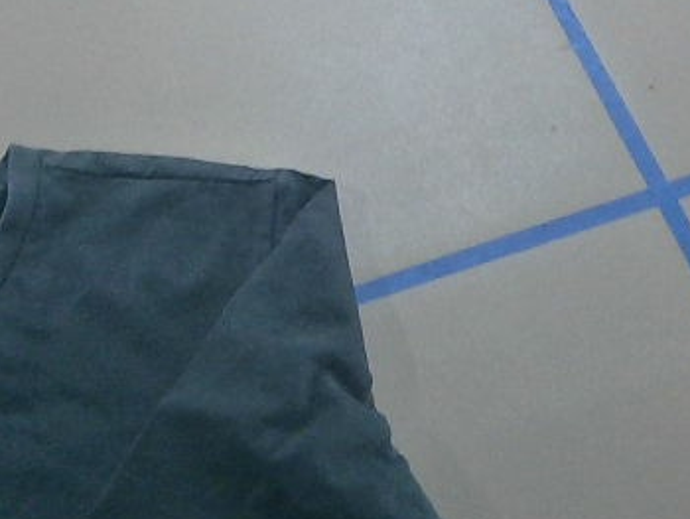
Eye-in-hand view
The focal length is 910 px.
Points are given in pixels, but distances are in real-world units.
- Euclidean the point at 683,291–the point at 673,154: 2.8 inches
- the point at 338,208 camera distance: 17.5 inches
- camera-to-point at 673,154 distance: 17.3 inches
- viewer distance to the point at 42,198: 18.2 inches
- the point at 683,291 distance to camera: 16.2 inches
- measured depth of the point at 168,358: 16.8 inches
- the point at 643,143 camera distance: 17.5 inches
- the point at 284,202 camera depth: 17.6 inches
